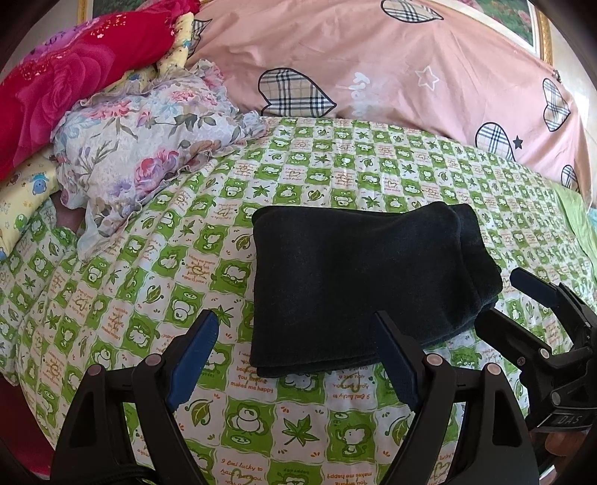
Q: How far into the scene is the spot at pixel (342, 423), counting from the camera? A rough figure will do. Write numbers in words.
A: Five inches
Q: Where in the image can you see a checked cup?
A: No checked cup visible
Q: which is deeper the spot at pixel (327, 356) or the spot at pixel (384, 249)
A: The spot at pixel (384, 249)
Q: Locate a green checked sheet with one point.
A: (157, 261)
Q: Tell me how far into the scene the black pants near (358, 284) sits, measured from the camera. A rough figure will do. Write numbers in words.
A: Seven inches
